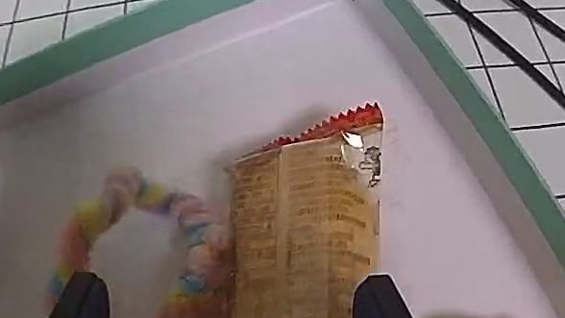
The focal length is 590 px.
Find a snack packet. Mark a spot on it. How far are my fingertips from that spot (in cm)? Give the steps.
Where the fingertips would meet: pixel (229, 293), depth ≈ 12.9 cm
Snack packet: pixel (302, 261), depth ≈ 15.5 cm
Ahead = object depth - fingertip depth = 15.5 - 12.9 = 2.6 cm
Right of the fingertips ≈ 2.0 cm
Down from the fingertips ≈ -0.2 cm
Distance = √(ahead² + right² + down²) = √(2.6² + 2.0² + (-0.2)²) = 3.3 cm
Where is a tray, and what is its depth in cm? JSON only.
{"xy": [417, 31], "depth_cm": 19.8}
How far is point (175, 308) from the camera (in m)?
0.167
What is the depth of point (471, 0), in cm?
23.4
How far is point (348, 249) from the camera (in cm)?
15.5
